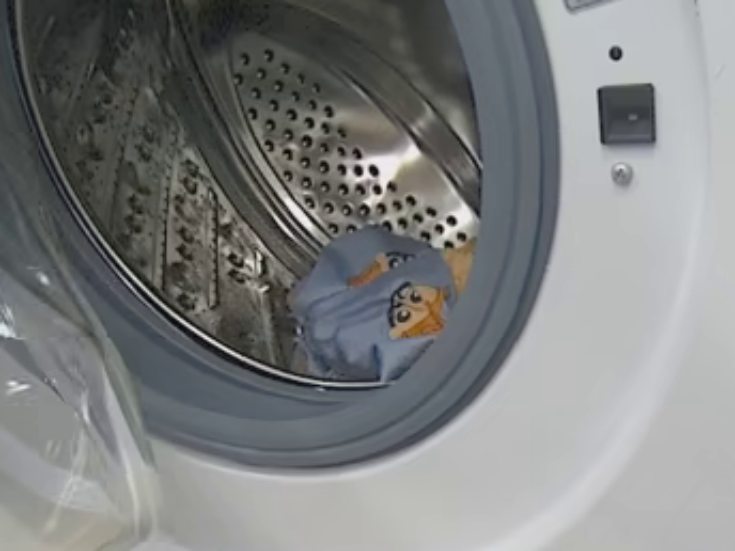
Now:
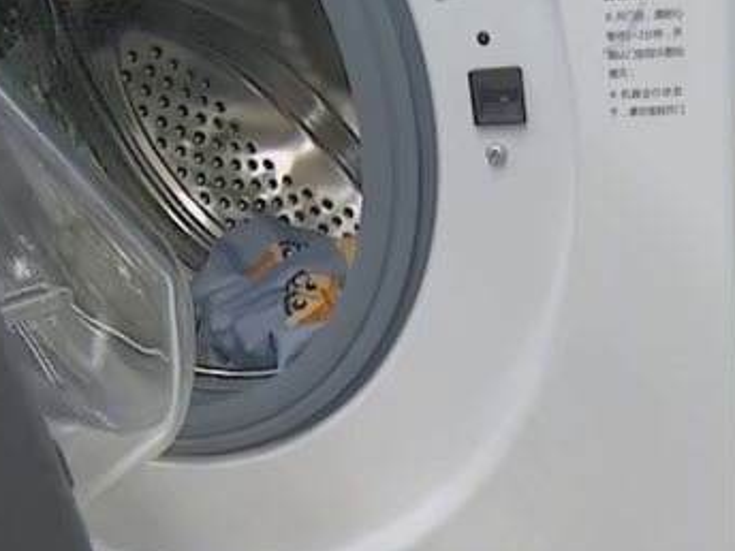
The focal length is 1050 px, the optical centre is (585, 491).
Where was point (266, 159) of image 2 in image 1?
[371, 165]
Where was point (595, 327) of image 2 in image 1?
[716, 357]
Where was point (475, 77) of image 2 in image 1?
[604, 94]
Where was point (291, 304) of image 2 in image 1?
[395, 316]
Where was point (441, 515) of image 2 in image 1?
[542, 541]
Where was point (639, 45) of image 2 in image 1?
out of view
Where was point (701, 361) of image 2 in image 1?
out of view
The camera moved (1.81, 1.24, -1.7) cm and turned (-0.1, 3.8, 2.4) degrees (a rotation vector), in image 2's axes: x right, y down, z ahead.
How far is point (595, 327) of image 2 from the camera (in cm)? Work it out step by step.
Match in image 1: (716, 357)
Lens distortion: small
Without the rotation = (716, 357) rotated by (0.1, -3.8, -2.4) degrees = (640, 352)
Shift in x = 640 - 595 = 45 px
Pixels from centre = 640 - 585 = 55 px
Depth = (focal length * move right - pixels from centre * move ahead) / shift = (1050 * 1.81 - 55 * (-1.7)) / 45 = (1900.5 - (-93.5)) / 45 = 1994 / 45 = 44.3 cm
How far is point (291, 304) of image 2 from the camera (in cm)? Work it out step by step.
Match in image 1: (395, 316)
Lens distortion: small
Without the rotation = (395, 316) rotated by (0.1, -3.8, -2.4) degrees = (315, 321)
Shift in x = 315 - 291 = 24 px
Pixels from centre = 315 - 585 = -270 px
Depth = (focal length * move right - pixels from centre * move ahead) / shift = (1050 * 1.81 - (-270) * (-1.7)) / 24 = (1900.5 - 459) / 24 = 1441.5 / 24 = 60.1 cm
